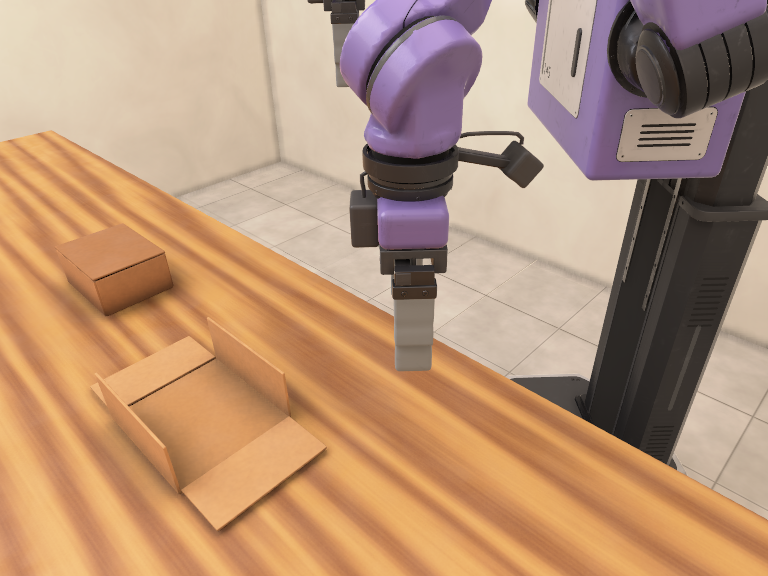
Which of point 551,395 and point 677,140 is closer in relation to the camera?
point 677,140

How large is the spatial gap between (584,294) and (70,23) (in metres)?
2.297

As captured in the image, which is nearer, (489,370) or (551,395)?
(489,370)

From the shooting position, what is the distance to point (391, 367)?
2.160ft

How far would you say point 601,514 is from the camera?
492mm

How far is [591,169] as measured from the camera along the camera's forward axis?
699 mm

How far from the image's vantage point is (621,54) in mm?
607

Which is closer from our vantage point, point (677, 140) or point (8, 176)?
point (677, 140)

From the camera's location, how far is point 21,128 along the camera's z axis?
7.578 feet

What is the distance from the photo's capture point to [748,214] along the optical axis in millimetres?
791

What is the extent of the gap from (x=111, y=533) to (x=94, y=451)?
0.105 meters

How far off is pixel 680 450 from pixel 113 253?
143.0 cm

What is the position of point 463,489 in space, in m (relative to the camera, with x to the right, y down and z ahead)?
(0.072, 0.183, 0.517)

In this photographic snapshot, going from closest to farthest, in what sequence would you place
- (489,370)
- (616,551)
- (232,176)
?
(616,551) → (489,370) → (232,176)

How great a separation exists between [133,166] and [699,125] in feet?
8.505

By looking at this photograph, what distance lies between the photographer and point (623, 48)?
1.969 feet

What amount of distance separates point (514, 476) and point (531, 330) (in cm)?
145.1

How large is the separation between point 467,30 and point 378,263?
1933 millimetres

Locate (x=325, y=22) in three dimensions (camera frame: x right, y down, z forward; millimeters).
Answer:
(-268, -1217, 2603)

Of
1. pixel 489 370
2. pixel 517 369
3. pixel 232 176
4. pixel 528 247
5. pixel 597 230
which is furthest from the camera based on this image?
pixel 232 176

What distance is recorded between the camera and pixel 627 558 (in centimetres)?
45.8

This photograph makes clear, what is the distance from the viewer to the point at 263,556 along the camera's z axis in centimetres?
46.7

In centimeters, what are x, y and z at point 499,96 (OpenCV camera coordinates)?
(43.3, -71.7, 212.7)
